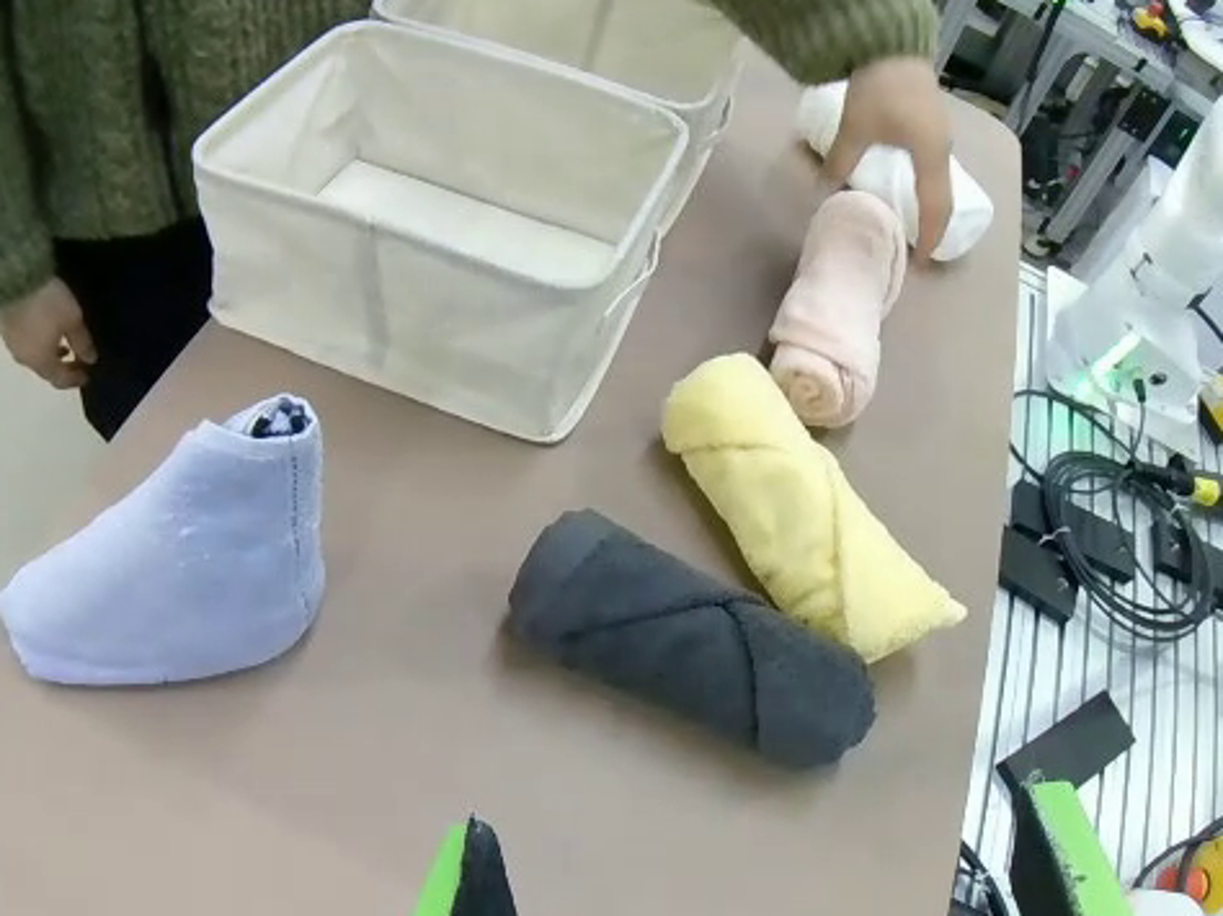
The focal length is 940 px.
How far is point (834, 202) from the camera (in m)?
0.72
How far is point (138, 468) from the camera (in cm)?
53.1
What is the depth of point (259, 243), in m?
0.51
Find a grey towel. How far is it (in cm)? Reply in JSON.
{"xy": [617, 610], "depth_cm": 48.3}
